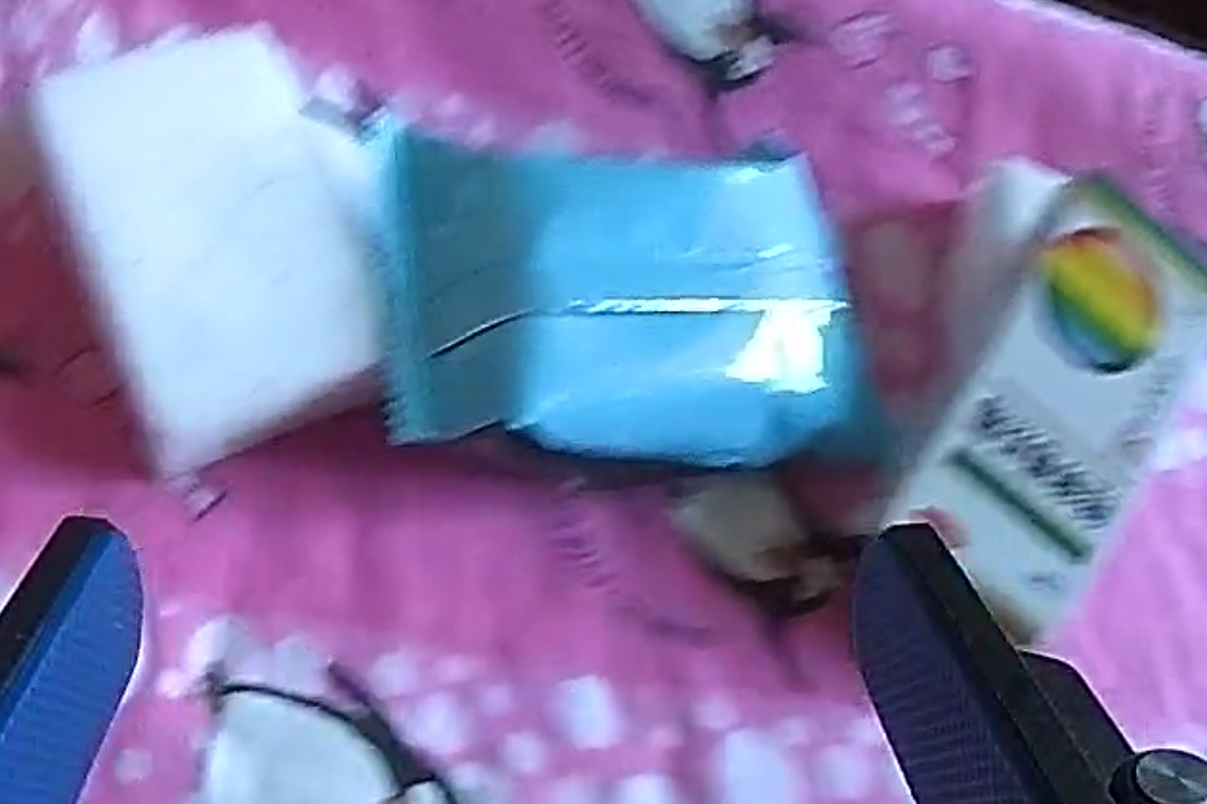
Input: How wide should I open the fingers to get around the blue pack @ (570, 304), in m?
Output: Maybe 0.064 meters.
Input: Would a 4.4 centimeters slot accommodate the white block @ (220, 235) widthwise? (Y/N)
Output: N
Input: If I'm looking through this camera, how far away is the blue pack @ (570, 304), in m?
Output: I'd estimate 0.228 meters.
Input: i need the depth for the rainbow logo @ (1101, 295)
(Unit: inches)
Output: I'd estimate 9.7 inches.
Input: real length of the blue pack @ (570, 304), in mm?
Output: About 102 millimeters.
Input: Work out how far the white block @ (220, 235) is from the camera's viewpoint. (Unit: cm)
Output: Depth: 23.4 centimeters.
